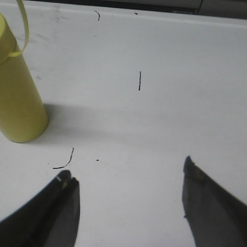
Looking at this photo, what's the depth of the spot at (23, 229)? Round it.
3 in
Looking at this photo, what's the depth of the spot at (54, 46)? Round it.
17 in
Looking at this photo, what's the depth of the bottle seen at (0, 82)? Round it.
9 in
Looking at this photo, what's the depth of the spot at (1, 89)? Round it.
9 in
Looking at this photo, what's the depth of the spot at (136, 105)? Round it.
15 in
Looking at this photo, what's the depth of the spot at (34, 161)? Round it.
13 in
